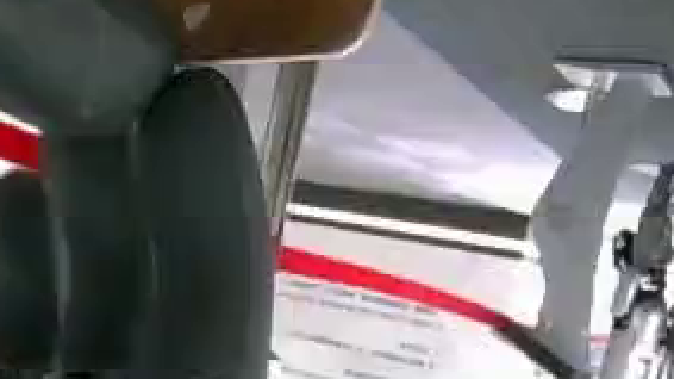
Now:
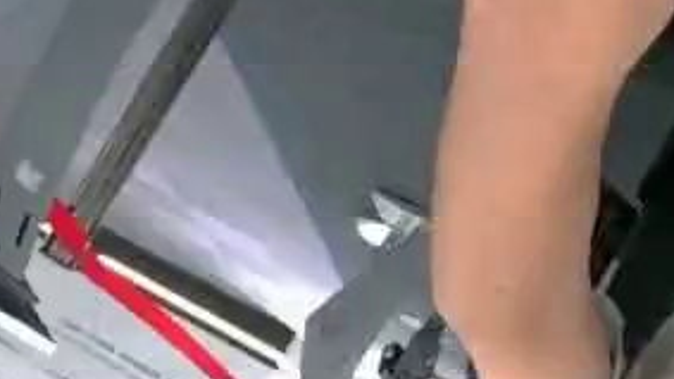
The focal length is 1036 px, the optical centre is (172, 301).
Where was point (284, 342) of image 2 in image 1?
[520, 228]
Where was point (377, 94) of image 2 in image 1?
out of view
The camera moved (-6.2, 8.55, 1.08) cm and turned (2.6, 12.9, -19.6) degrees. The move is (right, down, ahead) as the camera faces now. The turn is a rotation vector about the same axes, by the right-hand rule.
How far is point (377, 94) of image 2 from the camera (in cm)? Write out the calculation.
Match in image 1: out of view, so can't triangulate
Depth by eye ≈ 286.6 cm
